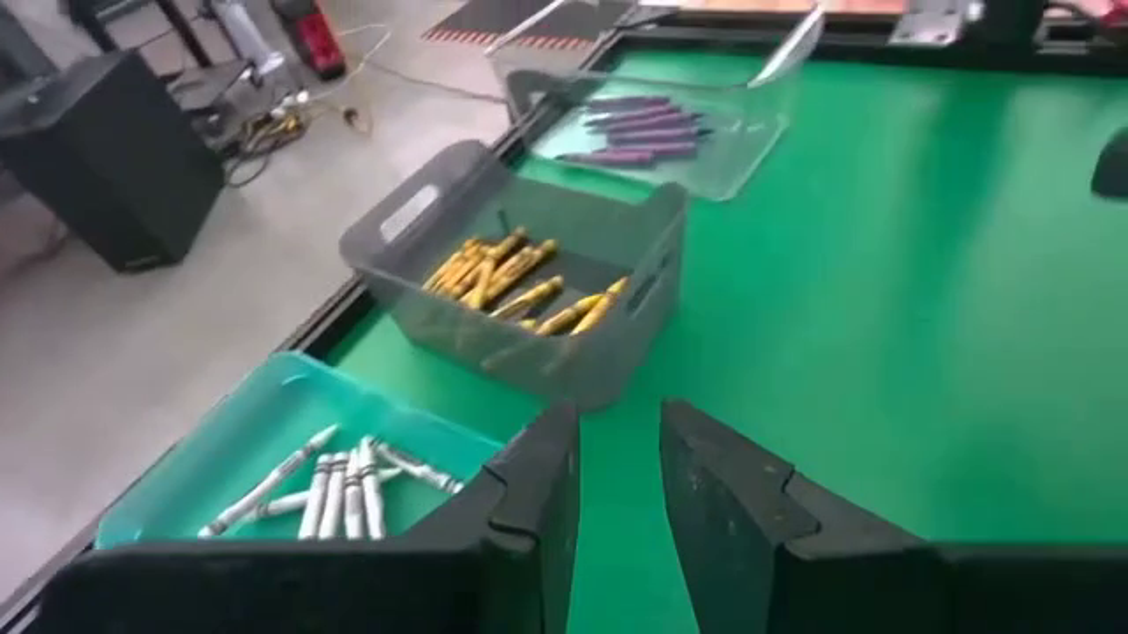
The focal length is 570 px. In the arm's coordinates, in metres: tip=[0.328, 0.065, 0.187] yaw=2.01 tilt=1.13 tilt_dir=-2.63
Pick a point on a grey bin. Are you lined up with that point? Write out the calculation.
Grey bin: at (464, 199)
Spot straight below the gripper: below the picture
Error right in the picture ~ -0.116 m
Error up in the picture ~ 0.316 m
Picture right, in the arm's axes = (cos(yaw), sin(yaw)) = (cos(2.01), sin(2.01)) = (-0.425, 0.905)
Picture up, in the arm's axes = (-sin(yaw), cos(yaw)) = (-0.905, -0.425)
Move = error right * picture right + error up * picture up = -0.116 * (-0.425, 0.905) + 0.316 * (-0.905, -0.425) = (-0.237, -0.239) m
Goal = tip + move = (0.328, 0.065) + (-0.237, -0.239) = (0.091, -0.174) m
Length of the move = sqrt((-0.237)**2 + (-0.239)**2) = 0.337 m
Lined up (within 0.02 m)? 0.337 >= 0.02, so no
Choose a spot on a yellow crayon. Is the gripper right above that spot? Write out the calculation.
Yellow crayon: at (547, 289)
Spot straight below the gripper: below the picture
Error right in the picture ~ -0.055 m
Error up in the picture ~ 0.238 m
Picture right, in the arm's axes = (cos(yaw), sin(yaw)) = (cos(2.01), sin(2.01)) = (-0.425, 0.905)
Picture up, in the arm's axes = (-sin(yaw), cos(yaw)) = (-0.905, -0.425)
Move = error right * picture right + error up * picture up = -0.055 * (-0.425, 0.905) + 0.238 * (-0.905, -0.425) = (-0.192, -0.151) m
Goal = tip + move = (0.328, 0.065) + (-0.192, -0.151) = (0.136, -0.086) m
Length of the move = sqrt((-0.192)**2 + (-0.151)**2) = 0.244 m
Lined up (within 0.02 m)? 0.244 >= 0.02, so no
